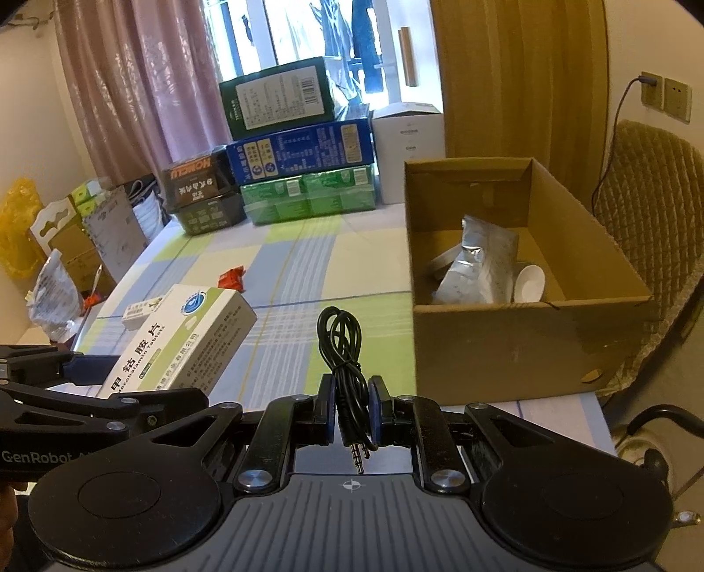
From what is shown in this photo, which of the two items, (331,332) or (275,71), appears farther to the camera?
(275,71)

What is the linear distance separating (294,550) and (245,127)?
25.37 inches

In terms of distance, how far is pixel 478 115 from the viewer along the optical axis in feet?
2.154

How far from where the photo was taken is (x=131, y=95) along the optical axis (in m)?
1.190

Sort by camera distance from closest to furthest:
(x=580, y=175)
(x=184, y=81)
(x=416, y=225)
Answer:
(x=416, y=225)
(x=580, y=175)
(x=184, y=81)

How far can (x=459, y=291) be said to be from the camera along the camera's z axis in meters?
0.319

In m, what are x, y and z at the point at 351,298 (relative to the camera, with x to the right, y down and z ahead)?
(0.001, -0.009, 0.453)

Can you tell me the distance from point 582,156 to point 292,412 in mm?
1005

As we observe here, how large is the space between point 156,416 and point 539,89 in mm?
927

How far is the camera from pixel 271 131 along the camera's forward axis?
0.537 m

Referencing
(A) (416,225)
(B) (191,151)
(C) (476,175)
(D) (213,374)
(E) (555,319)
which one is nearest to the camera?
(D) (213,374)

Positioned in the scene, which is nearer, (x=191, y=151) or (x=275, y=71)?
(x=275, y=71)

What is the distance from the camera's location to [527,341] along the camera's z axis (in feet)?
0.756

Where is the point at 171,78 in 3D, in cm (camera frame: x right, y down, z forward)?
(-90.6, -114.4, 118.5)

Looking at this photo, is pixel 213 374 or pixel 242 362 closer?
pixel 213 374

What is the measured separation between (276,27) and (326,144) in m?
1.449

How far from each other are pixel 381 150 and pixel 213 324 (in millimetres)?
519

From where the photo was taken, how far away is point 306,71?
457 millimetres

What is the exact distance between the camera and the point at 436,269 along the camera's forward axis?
41.8cm

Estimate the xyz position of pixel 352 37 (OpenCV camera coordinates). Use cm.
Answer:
(0.9, -183.2, 171.4)

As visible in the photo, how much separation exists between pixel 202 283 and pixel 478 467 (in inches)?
22.51

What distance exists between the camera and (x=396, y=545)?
0.041 m

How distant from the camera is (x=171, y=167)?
1.929ft
